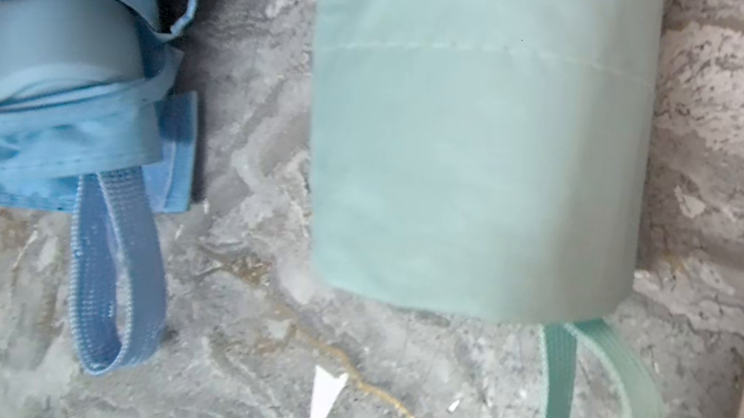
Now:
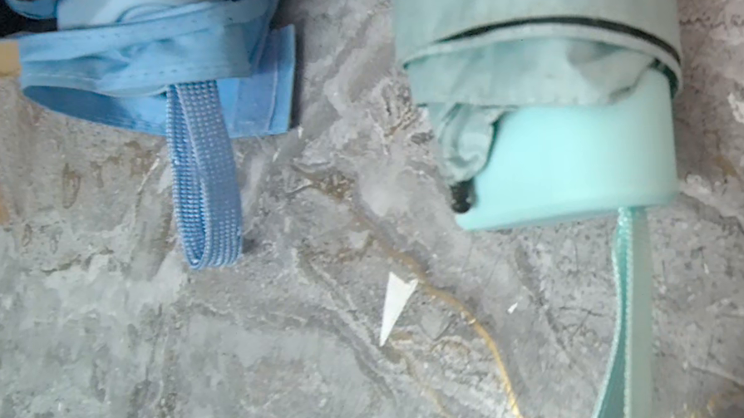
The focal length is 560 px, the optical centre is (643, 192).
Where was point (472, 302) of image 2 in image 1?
[409, 399]
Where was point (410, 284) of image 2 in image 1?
[339, 379]
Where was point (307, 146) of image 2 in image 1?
[214, 224]
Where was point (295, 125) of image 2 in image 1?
[199, 199]
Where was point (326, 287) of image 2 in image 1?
[244, 380]
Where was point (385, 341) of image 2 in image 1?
out of view
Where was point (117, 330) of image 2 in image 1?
out of view
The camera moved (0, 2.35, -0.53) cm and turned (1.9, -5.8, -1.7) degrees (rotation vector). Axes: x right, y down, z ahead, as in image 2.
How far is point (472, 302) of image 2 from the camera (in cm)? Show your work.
Match in image 1: (409, 399)
Lens distortion: small, but non-square pixels can throw off triangulation
Estimated depth ≈ 14.6 cm
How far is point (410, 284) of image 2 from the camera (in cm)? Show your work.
Match in image 1: (339, 379)
Lens distortion: small, but non-square pixels can throw off triangulation
Estimated depth ≈ 15.4 cm
